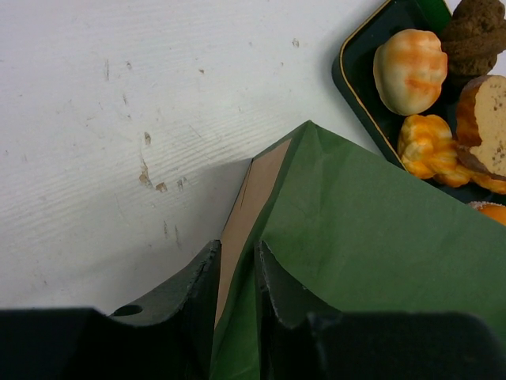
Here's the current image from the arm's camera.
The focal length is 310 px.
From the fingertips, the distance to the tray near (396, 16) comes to 33.1 cm.
